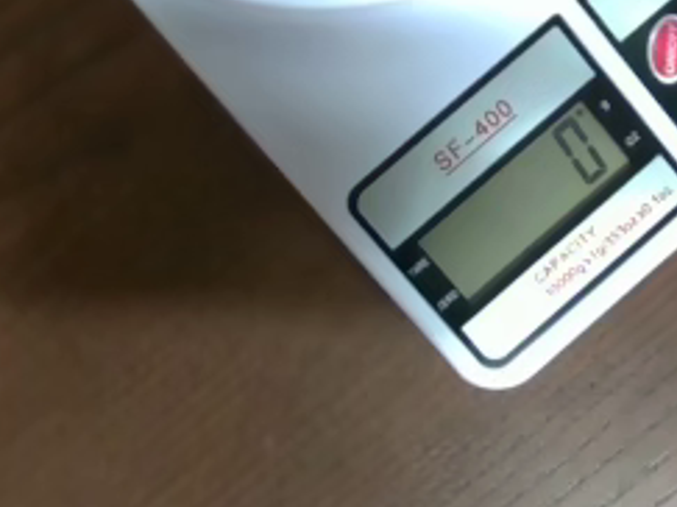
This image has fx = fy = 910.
Prompt: If this photo were flipped left-to-right, on which side would the display appear, right or left?
Response: left

Prompt: After spinning the image a half circle, would the display lie right or left of centre?
Response: left

